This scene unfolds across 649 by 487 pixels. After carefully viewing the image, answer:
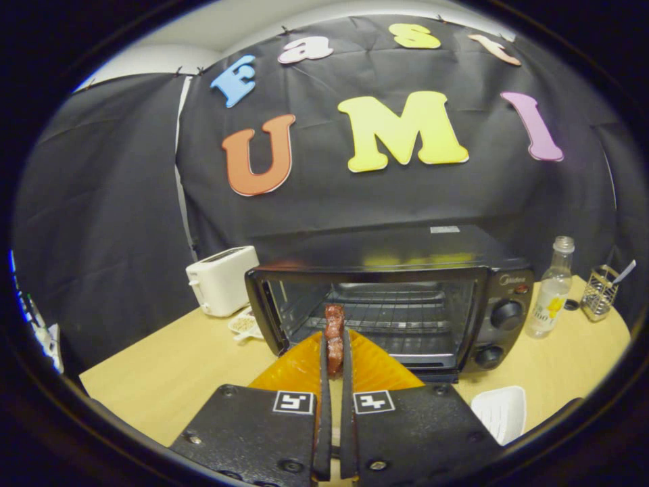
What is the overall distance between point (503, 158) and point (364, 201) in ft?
1.647

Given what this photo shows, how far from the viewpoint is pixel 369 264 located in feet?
0.784

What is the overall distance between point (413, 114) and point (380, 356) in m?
0.734

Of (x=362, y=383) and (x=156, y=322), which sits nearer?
(x=362, y=383)

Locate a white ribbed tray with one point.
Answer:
(501, 409)

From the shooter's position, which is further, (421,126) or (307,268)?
(421,126)

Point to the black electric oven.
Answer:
(499, 284)

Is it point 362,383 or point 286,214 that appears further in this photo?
point 286,214

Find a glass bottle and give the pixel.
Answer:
(549, 290)

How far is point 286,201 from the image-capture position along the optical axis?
28.49 inches

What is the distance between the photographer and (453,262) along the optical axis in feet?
0.651

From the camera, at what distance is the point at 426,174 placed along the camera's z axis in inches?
22.15

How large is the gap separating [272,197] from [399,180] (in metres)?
0.433

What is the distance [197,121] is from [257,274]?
1.105 m

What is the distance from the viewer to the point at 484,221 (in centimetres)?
52.3

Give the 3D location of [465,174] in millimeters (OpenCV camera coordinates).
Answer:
(418, -239, 518)

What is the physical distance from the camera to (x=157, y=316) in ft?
2.004

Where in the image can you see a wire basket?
(601, 293)

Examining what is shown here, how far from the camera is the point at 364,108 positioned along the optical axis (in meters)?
0.578

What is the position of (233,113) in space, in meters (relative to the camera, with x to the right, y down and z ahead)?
(-0.405, -0.649, 0.735)

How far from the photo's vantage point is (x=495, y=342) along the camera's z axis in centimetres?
17.0
